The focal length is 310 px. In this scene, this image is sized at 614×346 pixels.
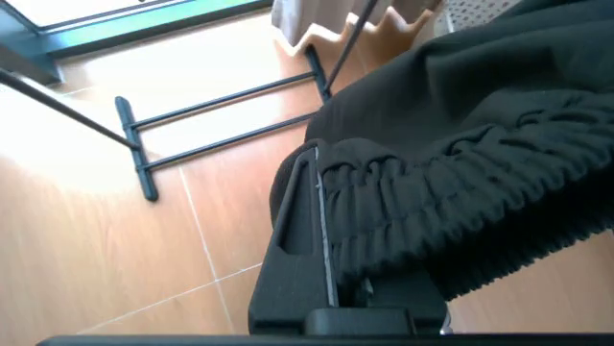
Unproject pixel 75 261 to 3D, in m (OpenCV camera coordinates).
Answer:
(-0.807, 0.315, 1.096)

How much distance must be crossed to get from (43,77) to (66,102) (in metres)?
0.108

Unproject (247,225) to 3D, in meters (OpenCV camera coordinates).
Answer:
(-0.212, 0.199, 1.187)

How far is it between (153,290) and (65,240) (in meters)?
0.356

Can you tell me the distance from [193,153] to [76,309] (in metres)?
0.670

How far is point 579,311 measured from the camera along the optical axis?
4.213 feet

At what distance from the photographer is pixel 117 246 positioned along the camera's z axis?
1120 millimetres

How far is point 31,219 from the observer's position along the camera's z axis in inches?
43.30

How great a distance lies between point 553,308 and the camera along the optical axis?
50.12 inches

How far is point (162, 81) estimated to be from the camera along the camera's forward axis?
1226mm

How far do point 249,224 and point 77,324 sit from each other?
67.2cm

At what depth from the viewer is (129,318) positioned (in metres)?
1.088

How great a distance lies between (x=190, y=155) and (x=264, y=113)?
32.7cm

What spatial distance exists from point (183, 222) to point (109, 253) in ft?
0.900

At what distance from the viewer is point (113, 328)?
106.9cm

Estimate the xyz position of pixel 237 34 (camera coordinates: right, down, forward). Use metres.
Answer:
(-0.274, -0.570, 1.289)

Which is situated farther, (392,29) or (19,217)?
(392,29)

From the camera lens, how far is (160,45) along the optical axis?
4.100ft

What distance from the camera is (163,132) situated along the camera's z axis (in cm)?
119.9
